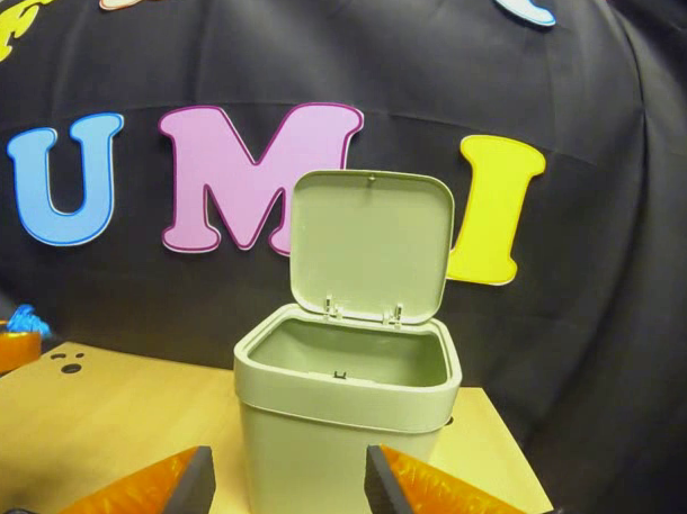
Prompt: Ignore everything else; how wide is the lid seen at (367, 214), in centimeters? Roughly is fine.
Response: It measures about 20 cm.

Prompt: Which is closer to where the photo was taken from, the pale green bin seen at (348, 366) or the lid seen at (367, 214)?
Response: The lid.

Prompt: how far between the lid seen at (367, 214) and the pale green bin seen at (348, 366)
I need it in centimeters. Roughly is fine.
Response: 24 cm or so.

